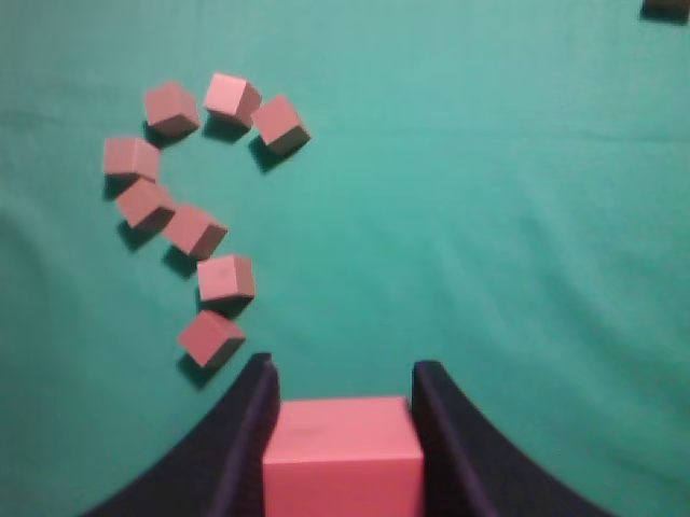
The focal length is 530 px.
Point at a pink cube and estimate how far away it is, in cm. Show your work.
Location: (211, 338)
Opposite edges: (193, 359), (228, 320)
Apparent size = sqrt((228 - 193)**2 + (359 - 320)**2) = 52 px
Actual size ~ 3.7 cm
Distance from the camera = focal length * actual size / apparent size = 530 * 3.7 / 52 = 37.7 cm
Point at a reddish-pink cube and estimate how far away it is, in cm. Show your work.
Location: (170, 105)
Opposite edges: (165, 83), (177, 136)
Apparent size = sqrt((177 - 165)**2 + (136 - 83)**2) = 54 px
Actual size ~ 4.3 cm
Distance from the camera = focal length * actual size / apparent size = 530 * 4.3 / 54 = 42.2 cm
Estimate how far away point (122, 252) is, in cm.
44.4
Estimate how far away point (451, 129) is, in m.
0.393
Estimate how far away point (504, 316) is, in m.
0.361
